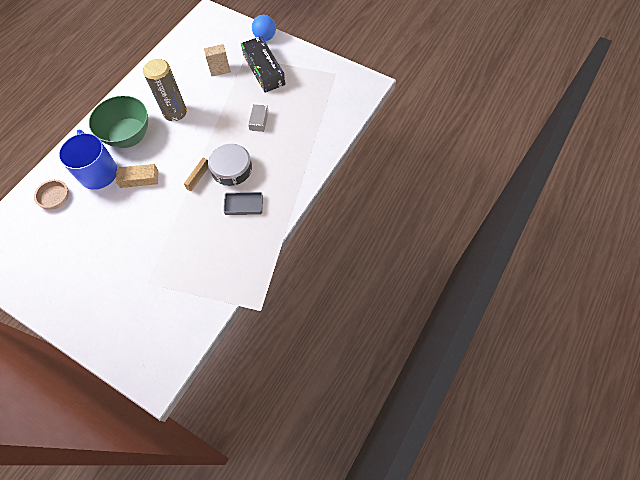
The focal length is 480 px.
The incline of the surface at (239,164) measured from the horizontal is 1 deg.
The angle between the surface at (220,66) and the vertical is 0 deg.
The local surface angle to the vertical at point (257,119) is 89 deg.
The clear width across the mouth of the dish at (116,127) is 4.6 in.
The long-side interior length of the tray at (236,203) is 2.8 in.
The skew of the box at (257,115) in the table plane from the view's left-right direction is 82 deg.
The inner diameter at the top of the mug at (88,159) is 3.1 in.
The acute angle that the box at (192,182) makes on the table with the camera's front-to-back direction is 29 deg.
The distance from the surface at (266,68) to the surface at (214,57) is 4.6 in.
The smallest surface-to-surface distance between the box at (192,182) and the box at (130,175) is 2.4 in.
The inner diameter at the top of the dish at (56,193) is 2.2 in.
